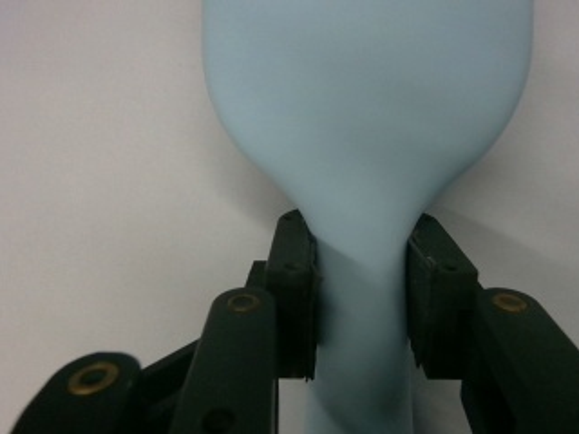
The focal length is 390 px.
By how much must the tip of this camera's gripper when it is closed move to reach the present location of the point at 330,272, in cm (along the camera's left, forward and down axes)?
(1.0, -3.8, 0.4)

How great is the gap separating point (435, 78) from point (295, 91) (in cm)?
2.4

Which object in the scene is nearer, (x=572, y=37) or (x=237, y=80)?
(x=237, y=80)

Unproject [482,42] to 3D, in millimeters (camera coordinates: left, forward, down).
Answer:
(-32, 62, -29)

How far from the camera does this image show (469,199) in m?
0.11

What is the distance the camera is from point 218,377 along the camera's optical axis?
0.05m

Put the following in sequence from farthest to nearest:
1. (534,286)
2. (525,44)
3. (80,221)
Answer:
(80,221), (534,286), (525,44)

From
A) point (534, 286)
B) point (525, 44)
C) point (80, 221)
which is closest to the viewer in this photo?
point (525, 44)

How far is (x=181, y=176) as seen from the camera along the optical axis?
0.400ft

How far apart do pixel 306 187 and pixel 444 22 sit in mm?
36

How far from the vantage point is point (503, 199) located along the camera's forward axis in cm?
10.5

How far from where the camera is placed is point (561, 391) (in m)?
0.05

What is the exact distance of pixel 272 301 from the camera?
0.07 metres

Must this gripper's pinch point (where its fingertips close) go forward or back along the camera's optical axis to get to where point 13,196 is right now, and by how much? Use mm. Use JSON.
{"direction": "forward", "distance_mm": 20}

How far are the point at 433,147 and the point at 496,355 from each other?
35 mm

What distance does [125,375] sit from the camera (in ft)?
0.19

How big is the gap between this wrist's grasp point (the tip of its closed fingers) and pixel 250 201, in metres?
0.03

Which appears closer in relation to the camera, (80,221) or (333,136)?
(333,136)

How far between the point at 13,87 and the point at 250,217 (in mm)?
91

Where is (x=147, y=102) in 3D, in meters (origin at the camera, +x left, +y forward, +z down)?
(0.044, 0.126, -0.036)

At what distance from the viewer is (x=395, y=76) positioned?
65 millimetres

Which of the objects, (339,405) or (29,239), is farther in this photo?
(29,239)

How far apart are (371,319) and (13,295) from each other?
0.11 meters

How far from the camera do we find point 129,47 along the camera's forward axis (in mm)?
129

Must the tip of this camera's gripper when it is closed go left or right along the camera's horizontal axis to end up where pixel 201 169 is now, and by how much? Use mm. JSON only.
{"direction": "left", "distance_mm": 44}

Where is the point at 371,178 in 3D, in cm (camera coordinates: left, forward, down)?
(-1.5, 6.8, -0.7)
